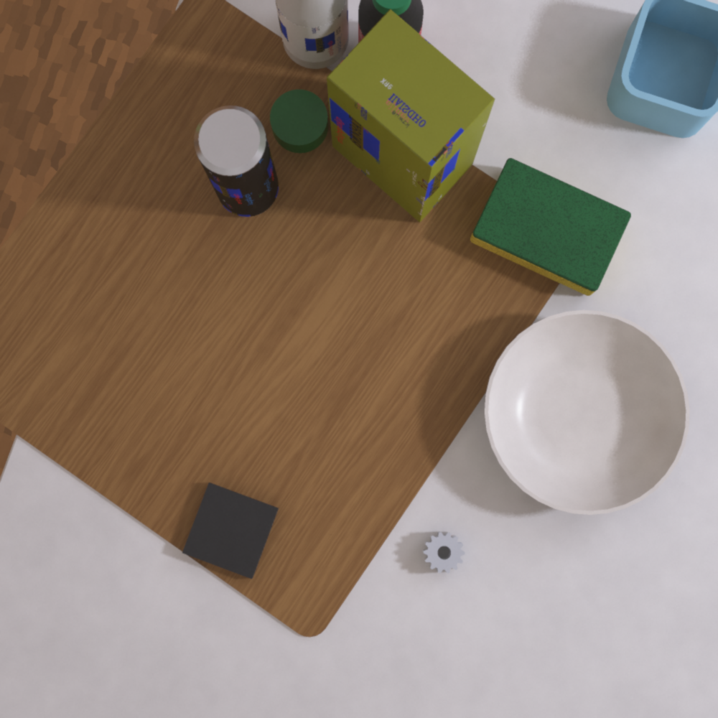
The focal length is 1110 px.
Q1. Camera-to-can near (237, 160) range?
A1. About 32.0 in

Q2. Given the bowl near (586, 412) and the box near (406, 115), return the one closer to the camera.
A2. The box

Q3. From the camera, how far is the spot at pixel (312, 704)?
A3. About 35.4 in

Q4. If you measured straight from the can near (237, 160) to the box near (406, 115) with a ruler, what would you get?
A4. About 5.0 in

Q5. Please report the distance between the lens and the spot at pixel (405, 467).
A5. About 36.2 in

